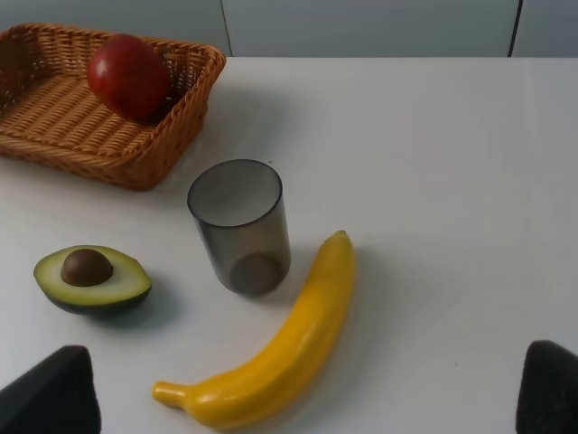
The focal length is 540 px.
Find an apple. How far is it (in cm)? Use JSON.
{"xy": [129, 79], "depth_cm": 54.4}
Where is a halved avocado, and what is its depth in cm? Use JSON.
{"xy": [119, 291], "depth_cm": 40.4}
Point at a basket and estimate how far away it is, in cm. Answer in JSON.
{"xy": [55, 124], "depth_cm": 59.9}
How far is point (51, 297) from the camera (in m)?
0.401
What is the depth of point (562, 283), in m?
0.412
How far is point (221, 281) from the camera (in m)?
0.436
